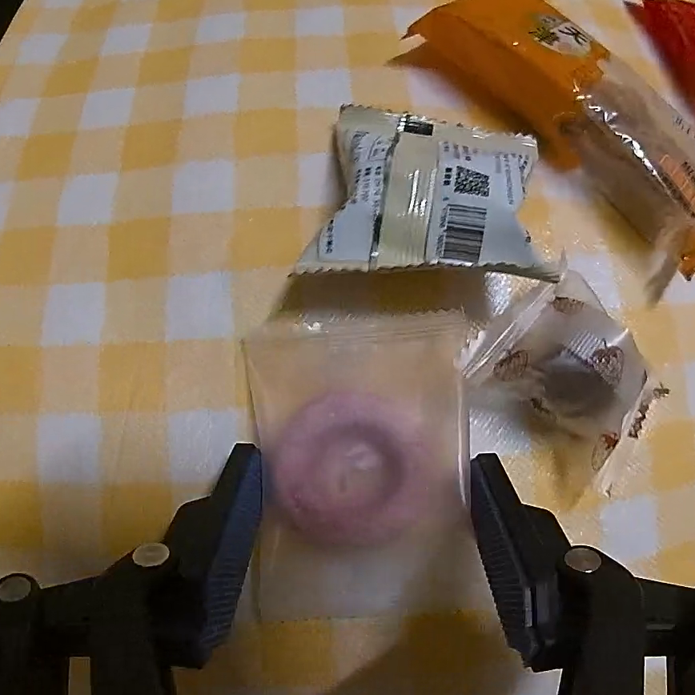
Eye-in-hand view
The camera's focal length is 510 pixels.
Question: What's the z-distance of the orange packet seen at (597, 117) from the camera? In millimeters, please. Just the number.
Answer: 135

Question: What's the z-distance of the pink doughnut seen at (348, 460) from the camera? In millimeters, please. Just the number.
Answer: 114

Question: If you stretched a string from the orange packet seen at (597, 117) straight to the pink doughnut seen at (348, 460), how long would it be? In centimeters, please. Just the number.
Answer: 12.4

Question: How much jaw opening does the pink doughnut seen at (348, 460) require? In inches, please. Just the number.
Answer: 1.5

